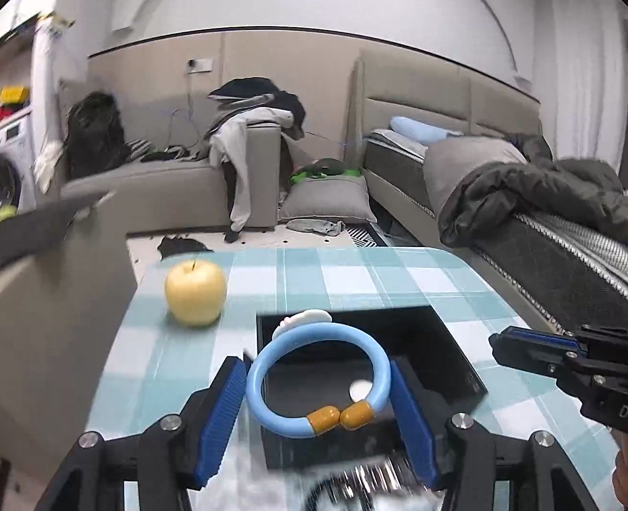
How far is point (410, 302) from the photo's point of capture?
0.405 m

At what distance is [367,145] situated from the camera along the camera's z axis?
1700mm

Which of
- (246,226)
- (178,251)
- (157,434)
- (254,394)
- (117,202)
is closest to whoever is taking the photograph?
(157,434)

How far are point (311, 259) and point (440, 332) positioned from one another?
0.883ft

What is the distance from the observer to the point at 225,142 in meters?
1.101

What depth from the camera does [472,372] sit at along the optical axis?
21.4cm

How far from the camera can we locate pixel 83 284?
282 mm

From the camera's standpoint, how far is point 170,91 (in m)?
1.412

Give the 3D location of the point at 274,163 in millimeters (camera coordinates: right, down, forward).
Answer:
(-172, -410, 1273)

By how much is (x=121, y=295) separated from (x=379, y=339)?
1.217 ft

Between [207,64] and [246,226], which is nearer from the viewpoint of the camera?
[246,226]

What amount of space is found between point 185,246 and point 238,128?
0.551 meters

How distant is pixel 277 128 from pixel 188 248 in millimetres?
640

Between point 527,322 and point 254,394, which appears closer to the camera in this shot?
point 254,394

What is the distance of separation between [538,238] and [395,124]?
127.8 cm

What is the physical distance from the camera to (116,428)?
193mm

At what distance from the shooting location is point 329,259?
50.0 cm

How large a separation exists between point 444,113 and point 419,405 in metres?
2.198

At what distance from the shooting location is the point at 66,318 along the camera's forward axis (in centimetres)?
24.0

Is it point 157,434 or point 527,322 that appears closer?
point 157,434

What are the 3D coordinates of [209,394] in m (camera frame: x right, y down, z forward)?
(-0.034, 0.044, 0.085)

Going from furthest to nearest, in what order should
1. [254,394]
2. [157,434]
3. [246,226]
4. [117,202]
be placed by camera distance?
[246,226] > [117,202] > [254,394] > [157,434]

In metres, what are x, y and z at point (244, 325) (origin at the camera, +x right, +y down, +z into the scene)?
(-0.083, 0.082, 0.339)
